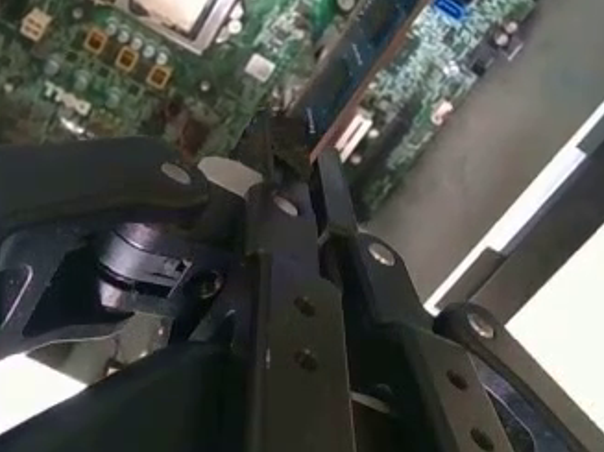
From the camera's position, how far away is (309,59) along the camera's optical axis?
0.379 metres

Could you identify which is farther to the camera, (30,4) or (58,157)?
(30,4)

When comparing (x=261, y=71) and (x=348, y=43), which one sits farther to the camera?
(x=261, y=71)

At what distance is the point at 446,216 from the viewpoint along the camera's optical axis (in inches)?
13.69

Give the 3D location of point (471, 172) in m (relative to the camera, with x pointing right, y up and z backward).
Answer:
(0.079, 0.025, -0.345)

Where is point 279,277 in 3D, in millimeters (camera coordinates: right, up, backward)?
(-3, -7, -97)

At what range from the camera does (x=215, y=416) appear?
0.079m

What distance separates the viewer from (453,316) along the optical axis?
11.6 centimetres

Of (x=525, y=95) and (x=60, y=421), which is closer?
(x=60, y=421)

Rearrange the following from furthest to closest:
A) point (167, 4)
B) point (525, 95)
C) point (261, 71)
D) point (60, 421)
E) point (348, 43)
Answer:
point (261, 71), point (167, 4), point (525, 95), point (348, 43), point (60, 421)

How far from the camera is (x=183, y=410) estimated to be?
0.077 m

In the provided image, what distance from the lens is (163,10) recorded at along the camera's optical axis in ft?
1.180

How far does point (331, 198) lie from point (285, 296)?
0.167 ft

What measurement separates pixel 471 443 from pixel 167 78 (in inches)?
12.80

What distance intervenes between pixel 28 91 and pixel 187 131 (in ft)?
0.293

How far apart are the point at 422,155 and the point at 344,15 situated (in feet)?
0.294

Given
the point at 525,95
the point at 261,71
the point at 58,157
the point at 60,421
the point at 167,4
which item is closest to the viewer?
the point at 60,421

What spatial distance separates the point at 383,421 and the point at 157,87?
0.321 metres

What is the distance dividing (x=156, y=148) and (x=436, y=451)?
0.195 feet

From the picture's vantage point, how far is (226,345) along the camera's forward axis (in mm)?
90

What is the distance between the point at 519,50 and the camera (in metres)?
0.355

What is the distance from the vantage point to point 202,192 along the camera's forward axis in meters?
0.110

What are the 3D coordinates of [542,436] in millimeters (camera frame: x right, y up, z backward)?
(33, -29, -102)
